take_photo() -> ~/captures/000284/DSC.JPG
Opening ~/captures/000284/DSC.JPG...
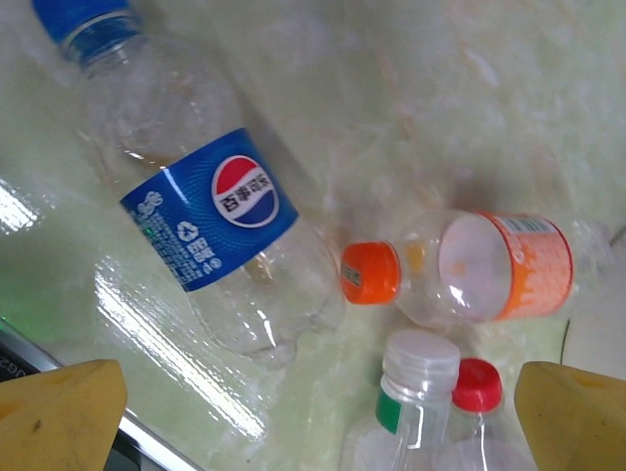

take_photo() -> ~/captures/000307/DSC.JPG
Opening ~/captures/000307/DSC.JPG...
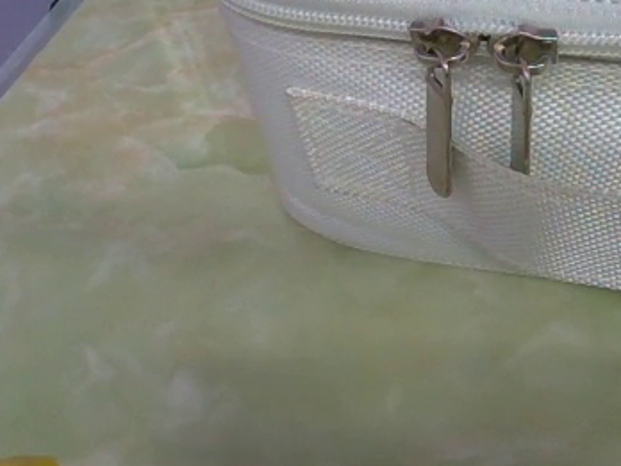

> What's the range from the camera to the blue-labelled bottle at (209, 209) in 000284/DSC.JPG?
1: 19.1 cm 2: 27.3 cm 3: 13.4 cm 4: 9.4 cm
3: 13.4 cm
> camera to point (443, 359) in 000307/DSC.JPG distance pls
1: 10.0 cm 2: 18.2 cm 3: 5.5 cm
2: 18.2 cm
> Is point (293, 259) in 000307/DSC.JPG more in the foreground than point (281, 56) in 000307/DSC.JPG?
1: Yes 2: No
2: No
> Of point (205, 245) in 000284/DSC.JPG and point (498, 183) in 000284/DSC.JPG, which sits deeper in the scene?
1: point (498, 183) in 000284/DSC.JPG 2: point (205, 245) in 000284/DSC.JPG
1: point (498, 183) in 000284/DSC.JPG
